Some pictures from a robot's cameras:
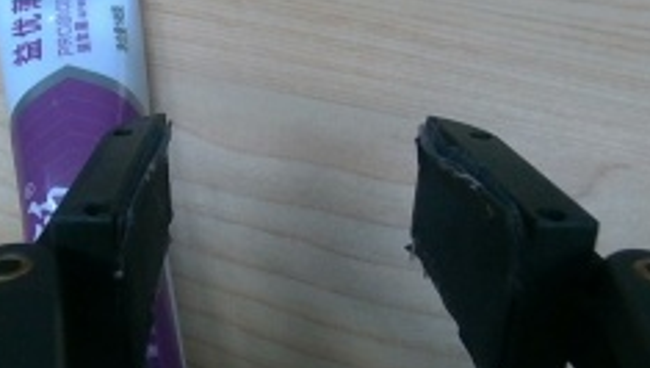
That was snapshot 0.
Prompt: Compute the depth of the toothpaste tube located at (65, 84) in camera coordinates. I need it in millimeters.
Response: ~135 mm

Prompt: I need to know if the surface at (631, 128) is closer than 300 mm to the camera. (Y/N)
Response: Y

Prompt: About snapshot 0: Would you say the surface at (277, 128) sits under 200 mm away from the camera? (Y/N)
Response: Y

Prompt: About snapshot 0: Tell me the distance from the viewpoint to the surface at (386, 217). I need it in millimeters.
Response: ~154 mm

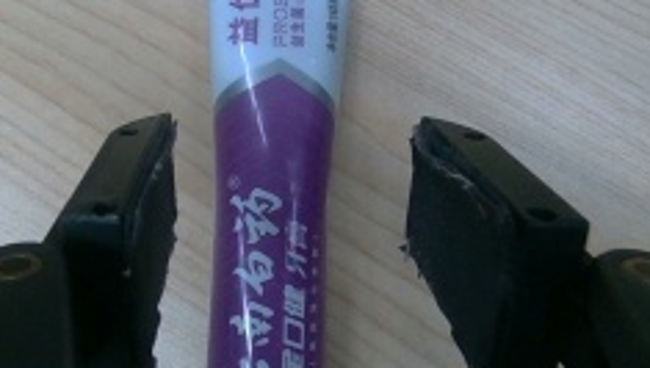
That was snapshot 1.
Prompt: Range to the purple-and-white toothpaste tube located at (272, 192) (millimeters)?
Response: ~148 mm

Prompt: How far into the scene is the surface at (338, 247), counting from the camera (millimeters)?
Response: ~175 mm

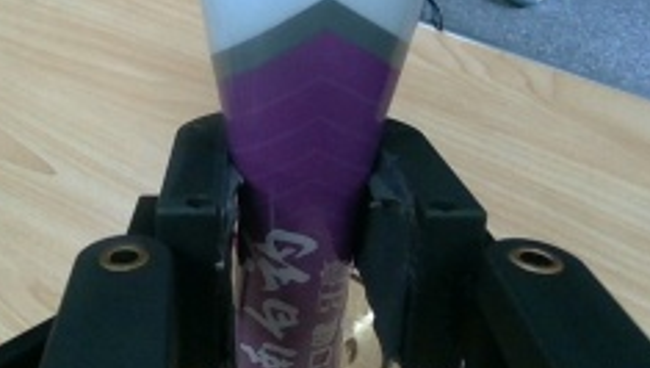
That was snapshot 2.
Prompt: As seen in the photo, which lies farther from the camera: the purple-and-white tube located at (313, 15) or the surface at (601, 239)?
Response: the surface at (601, 239)

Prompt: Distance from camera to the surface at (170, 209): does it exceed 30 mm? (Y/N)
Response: Y

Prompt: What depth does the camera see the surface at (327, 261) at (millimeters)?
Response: ~90 mm

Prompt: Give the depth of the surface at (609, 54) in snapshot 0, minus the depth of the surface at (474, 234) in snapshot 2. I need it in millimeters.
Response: 99 mm

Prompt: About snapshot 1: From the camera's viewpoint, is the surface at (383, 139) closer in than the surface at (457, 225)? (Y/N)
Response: N

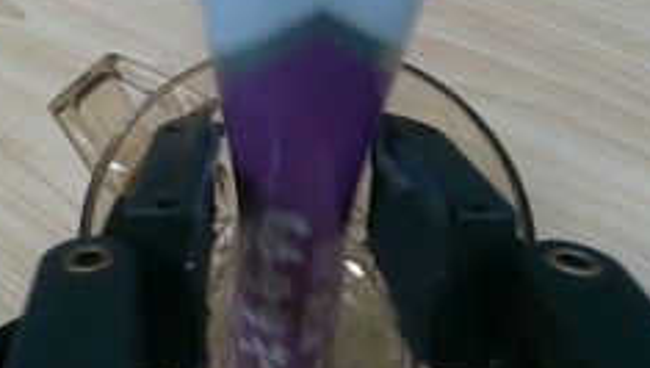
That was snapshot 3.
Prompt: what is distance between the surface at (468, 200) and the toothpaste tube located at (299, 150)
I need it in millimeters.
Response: ~22 mm

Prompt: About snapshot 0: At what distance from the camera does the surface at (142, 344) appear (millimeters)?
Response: ~82 mm

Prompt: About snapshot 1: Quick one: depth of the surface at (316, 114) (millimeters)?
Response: ~156 mm

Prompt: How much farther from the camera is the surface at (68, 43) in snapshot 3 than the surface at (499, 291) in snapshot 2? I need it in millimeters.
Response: 170 mm

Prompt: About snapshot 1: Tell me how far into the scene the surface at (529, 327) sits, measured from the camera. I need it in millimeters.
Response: ~82 mm

